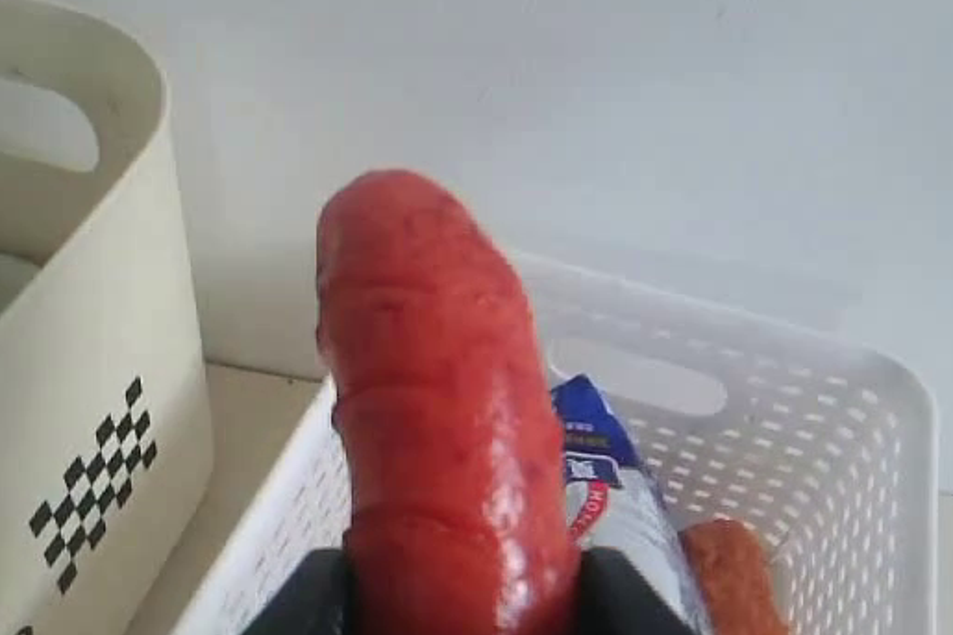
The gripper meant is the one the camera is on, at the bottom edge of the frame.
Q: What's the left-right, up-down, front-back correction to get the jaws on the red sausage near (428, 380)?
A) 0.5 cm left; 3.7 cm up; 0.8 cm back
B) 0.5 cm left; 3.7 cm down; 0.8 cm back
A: A
